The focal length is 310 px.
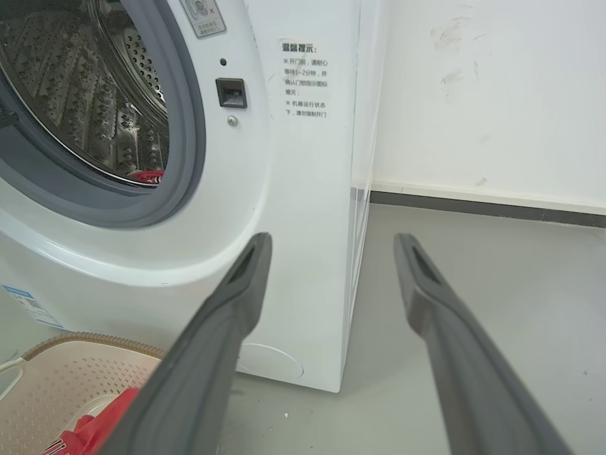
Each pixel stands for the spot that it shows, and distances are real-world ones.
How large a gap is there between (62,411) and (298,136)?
0.577m

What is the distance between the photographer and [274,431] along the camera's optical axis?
1.598 ft

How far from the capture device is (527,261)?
71.9cm

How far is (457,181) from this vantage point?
834mm

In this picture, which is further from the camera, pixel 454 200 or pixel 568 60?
pixel 454 200

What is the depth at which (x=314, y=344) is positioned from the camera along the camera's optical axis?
0.420 meters

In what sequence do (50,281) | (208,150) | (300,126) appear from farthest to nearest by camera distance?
(50,281) → (208,150) → (300,126)

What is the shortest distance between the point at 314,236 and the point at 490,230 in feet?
2.404

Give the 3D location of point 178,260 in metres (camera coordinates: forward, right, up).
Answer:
(0.402, -0.156, -0.040)

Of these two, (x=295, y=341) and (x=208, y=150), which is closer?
(x=208, y=150)

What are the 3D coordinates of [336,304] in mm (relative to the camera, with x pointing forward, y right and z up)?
(355, 38, -88)

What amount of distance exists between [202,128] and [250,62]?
0.078 meters

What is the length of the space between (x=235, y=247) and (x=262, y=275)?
25.0 centimetres

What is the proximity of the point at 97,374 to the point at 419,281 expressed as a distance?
596mm

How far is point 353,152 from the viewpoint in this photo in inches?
9.22

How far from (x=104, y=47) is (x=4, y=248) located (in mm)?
430

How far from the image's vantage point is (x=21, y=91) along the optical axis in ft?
1.407

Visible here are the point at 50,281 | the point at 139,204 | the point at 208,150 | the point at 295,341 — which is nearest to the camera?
the point at 208,150

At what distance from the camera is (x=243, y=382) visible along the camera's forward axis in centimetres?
54.7

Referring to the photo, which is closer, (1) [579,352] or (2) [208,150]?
(2) [208,150]

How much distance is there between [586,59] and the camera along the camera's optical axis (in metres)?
0.577

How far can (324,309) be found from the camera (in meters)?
0.364

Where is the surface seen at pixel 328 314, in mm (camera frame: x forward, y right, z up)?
(369, 31, -103)
